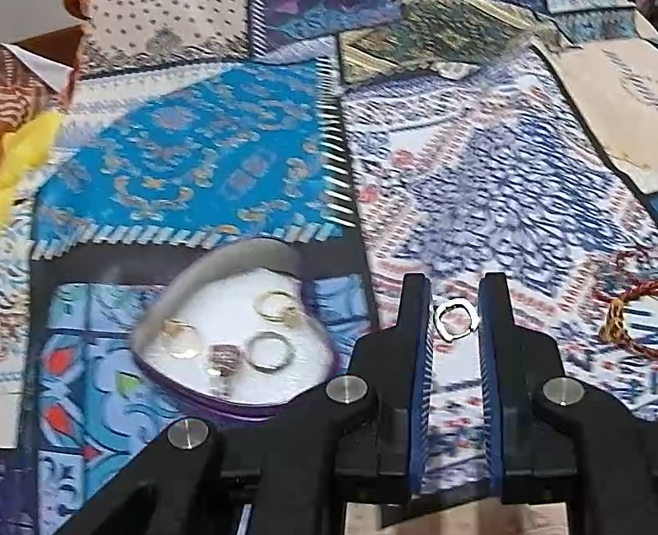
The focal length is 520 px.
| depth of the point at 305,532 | 6 centimetres |
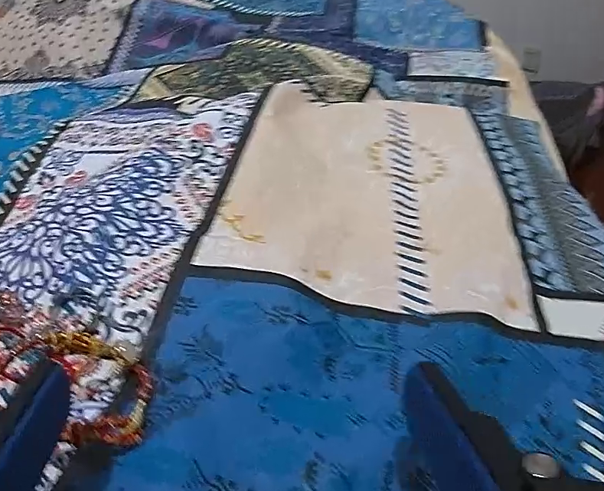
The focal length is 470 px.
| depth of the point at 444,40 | 63 centimetres |
